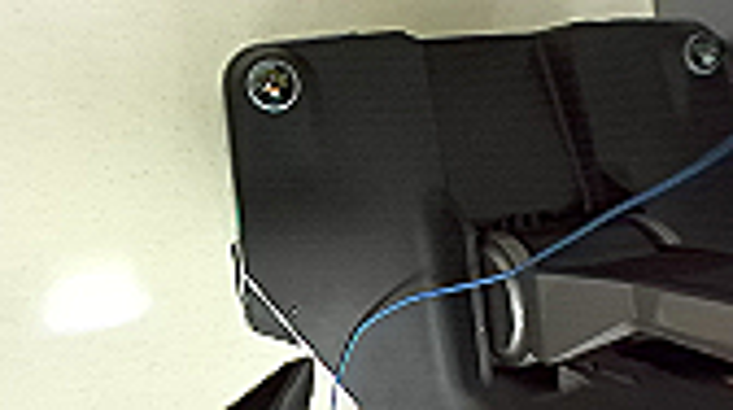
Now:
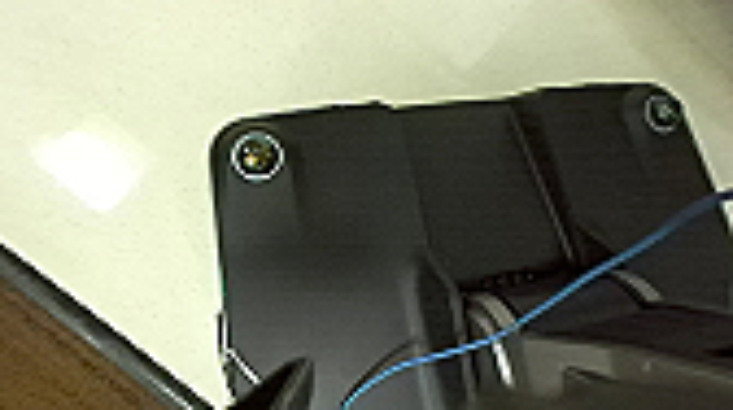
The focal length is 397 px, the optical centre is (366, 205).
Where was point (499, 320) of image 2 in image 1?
[514, 258]
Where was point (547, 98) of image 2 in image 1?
[578, 32]
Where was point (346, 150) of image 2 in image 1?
[365, 82]
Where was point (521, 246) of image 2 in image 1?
[538, 189]
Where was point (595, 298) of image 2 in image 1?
[611, 241]
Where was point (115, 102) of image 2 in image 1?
[122, 26]
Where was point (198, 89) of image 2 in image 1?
[208, 14]
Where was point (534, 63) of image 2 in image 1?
out of view
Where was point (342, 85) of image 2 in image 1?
[359, 13]
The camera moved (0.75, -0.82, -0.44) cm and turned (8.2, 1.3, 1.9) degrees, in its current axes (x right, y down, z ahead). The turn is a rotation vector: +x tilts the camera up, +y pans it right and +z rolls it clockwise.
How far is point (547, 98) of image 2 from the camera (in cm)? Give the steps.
Same point in image 1: (578, 32)
Lens distortion: small
Without the rotation = (578, 32) rotated by (-8.2, -1.3, -1.9) degrees = (552, 91)
Shift in y = 91 − 98 = -7 px, too small to triangulate
Depth ≈ 52.1 cm
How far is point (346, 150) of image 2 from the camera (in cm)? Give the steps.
Same point in image 1: (365, 82)
Lens distortion: small
Without the rotation = (365, 82) rotated by (-8.2, -1.3, -1.9) degrees = (353, 142)
Shift in y = 142 − 150 = -8 px, too small to triangulate
Depth ≈ 45.4 cm
